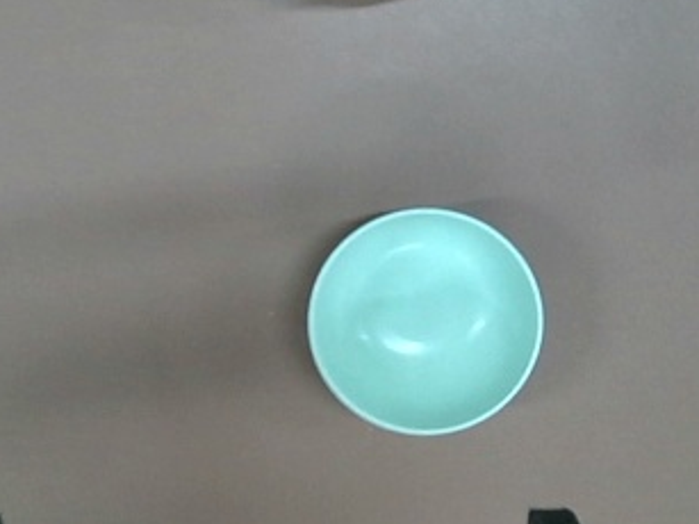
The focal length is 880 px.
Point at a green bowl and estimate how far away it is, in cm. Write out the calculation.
Position in the image: (424, 326)
Opposite edges: (308, 322), (543, 322)
Apparent size = 543 - 308 = 235 px
Actual size: about 14.0 cm
Depth = focal length * actual size / apparent size = 880 * 14.0 / 235 = 52.4 cm
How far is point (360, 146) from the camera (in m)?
0.544
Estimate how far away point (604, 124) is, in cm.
53.2
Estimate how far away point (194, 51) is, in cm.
53.9
